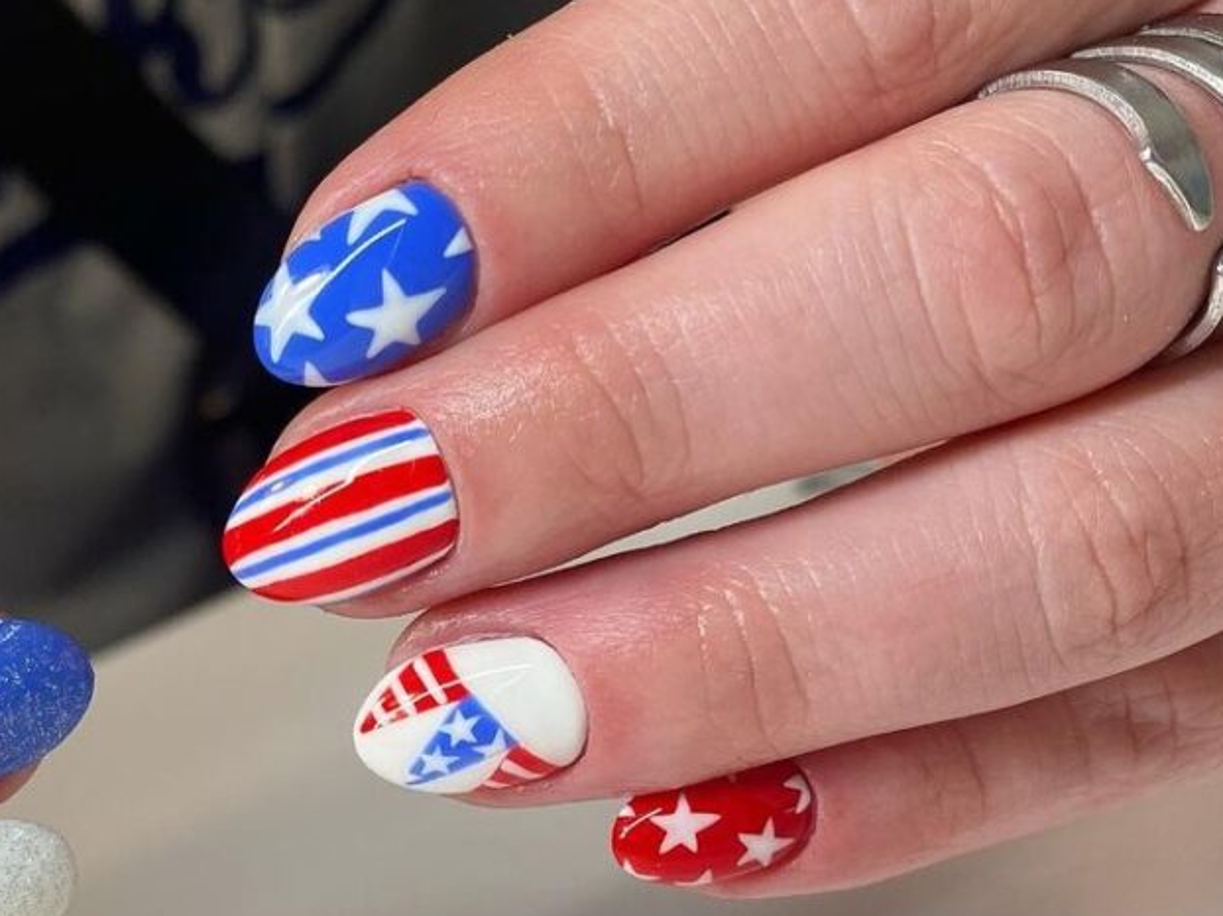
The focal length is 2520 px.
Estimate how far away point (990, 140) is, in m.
0.16
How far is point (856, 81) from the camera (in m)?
0.16
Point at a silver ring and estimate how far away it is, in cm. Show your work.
Position in the image: (1137, 118)
Opposite edges: (1029, 67), (1214, 201)
Size in the image = sqrt((1214 - 1029)**2 + (201 - 67)**2) = 228 px
Actual size ~ 1.4 cm
Depth = focal length * actual size / size in the image = 2520 * 1.4 / 228 = 15.5 cm
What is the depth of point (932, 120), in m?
0.16
